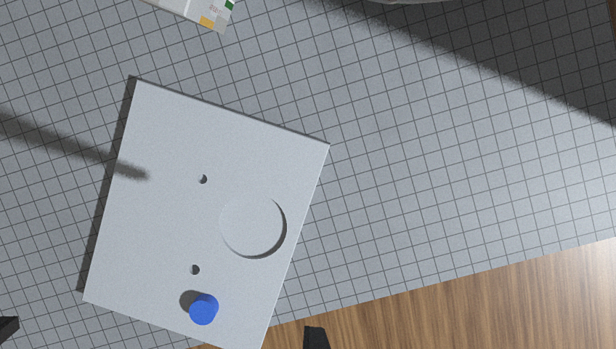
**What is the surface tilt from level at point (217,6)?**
90 deg

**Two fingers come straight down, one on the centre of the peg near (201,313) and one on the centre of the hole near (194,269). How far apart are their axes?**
0.8 in

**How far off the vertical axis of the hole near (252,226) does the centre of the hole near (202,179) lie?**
1.4 in

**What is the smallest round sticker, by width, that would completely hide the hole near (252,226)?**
1.4 in

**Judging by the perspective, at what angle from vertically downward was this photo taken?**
11 deg

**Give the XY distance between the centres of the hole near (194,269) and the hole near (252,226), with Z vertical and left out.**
1.6 in

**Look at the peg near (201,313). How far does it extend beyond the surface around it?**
0.3 in

